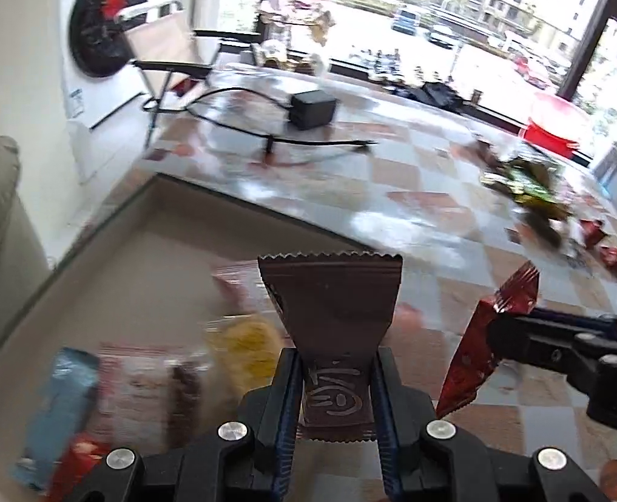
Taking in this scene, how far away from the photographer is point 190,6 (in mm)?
1180

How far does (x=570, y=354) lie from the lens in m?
0.110

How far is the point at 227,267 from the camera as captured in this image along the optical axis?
0.266 metres

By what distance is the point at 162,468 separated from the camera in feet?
0.228

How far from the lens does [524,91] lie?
5.892 ft

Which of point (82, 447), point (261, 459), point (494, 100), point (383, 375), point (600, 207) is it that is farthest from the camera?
point (494, 100)

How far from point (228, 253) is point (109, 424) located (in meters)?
0.167

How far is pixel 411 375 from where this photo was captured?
252mm

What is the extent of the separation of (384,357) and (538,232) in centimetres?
41.6

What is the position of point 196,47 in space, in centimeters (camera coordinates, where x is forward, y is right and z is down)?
(123.7, -44.1, -78.2)

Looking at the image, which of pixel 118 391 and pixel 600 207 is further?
pixel 600 207

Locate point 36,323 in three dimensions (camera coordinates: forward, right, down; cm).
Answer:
(20.0, -18.5, 4.6)

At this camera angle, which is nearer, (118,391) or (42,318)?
(118,391)

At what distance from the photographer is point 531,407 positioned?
24.2cm

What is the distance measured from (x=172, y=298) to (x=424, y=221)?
0.861 feet

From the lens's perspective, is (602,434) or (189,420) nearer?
(189,420)

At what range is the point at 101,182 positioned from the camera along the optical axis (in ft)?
3.769

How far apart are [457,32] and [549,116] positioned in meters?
0.740

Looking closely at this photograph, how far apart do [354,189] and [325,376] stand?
1.014 feet

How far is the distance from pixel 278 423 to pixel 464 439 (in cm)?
4.3

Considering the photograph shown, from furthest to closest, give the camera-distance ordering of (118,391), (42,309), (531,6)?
(531,6) → (42,309) → (118,391)

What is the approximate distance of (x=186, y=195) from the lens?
312 mm

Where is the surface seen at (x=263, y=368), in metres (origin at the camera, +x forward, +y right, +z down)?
(0.193, -0.025, 0.063)
